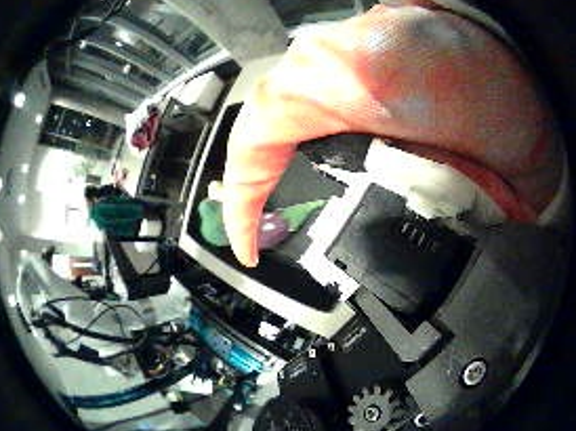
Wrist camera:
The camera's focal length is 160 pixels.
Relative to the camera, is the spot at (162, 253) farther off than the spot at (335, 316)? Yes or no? Yes
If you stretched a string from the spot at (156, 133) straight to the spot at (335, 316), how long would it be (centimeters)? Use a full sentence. The straight-line distance between the spot at (156, 133) and the spot at (335, 316) is 171.4cm.
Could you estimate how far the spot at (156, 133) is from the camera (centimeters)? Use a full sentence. The distance between the lens and the spot at (156, 133) is 100.5cm.
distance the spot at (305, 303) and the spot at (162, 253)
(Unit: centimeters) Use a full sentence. The straight-line distance between the spot at (305, 303) and the spot at (162, 253) is 159.6cm.
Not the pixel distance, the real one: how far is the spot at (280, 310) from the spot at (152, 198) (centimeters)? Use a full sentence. The actual distance between the spot at (280, 310) and the spot at (152, 198) is close to 148.1cm.
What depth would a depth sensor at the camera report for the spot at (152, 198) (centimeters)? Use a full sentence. The estimated depth of the spot at (152, 198) from the camera is 114.6cm.
